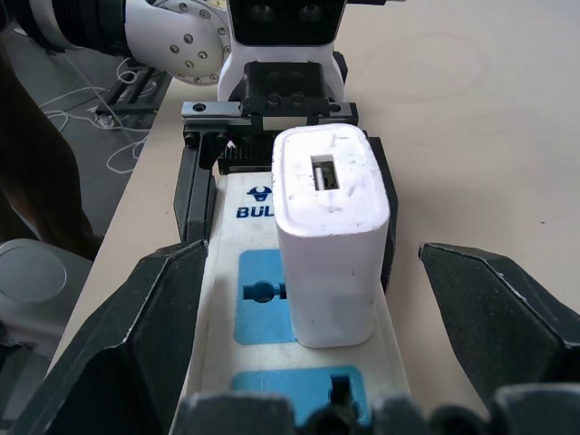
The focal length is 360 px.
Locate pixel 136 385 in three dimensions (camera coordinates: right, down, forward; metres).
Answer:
(-0.025, 0.029, 0.060)

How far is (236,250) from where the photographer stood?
114 millimetres

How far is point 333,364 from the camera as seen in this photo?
0.09 m

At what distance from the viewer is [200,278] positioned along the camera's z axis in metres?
0.10

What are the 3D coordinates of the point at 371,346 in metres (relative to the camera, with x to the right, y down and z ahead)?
(0.022, 0.033, 0.090)

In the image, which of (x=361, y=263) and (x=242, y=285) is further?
(x=242, y=285)

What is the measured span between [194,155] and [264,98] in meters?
0.04

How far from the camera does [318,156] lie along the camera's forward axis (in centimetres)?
8.2

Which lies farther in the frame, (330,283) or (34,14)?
(34,14)

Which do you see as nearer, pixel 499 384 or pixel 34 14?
pixel 499 384

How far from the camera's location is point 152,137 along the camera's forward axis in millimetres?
232

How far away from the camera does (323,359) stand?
8.6 cm

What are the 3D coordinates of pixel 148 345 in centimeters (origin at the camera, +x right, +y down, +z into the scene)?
(-2.4, 2.2, 6.2)

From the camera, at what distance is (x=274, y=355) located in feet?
0.29

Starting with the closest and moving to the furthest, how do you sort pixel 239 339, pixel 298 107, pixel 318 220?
pixel 318 220 < pixel 239 339 < pixel 298 107

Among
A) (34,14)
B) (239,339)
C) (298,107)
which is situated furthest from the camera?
(34,14)

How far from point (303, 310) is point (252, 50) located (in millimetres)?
121

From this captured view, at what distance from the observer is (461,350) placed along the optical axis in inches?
3.31

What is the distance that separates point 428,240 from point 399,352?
0.07 meters

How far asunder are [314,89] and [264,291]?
85mm

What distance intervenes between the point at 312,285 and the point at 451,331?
41 millimetres

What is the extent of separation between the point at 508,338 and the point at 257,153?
113mm

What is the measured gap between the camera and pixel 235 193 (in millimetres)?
133
